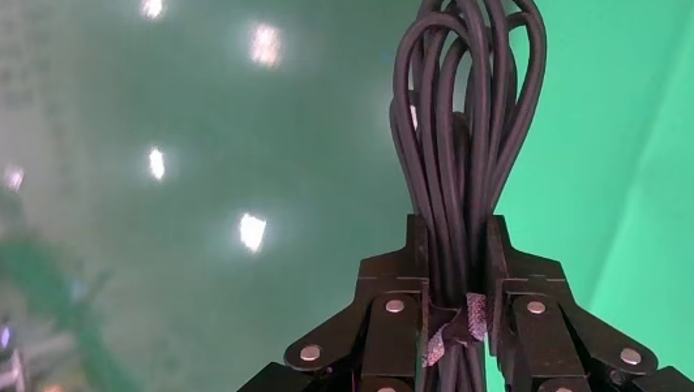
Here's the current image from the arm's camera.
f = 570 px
Prompt: Quick one: how much further out is the surface at column 448, row 343 than the surface at column 564, row 304? Round it.
Response: 3 cm

Prompt: Quick one: how much further out is the surface at column 588, row 85 than the surface at column 646, row 362? Round it.
Response: 24 cm

Prompt: Estimate the distance from the camera to the surface at column 673, row 207. Round it.
Response: 32 cm

